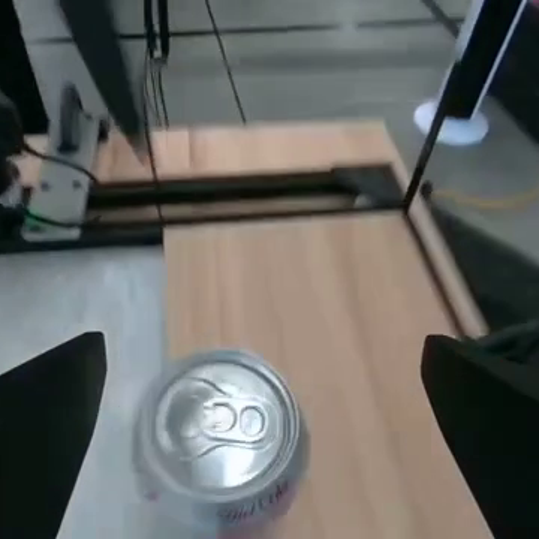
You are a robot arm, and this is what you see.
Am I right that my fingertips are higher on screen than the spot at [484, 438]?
yes
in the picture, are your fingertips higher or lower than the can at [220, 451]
higher
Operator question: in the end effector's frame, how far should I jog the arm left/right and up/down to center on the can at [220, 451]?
0.4 inches to the left, 2.4 inches down
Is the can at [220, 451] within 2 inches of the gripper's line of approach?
no
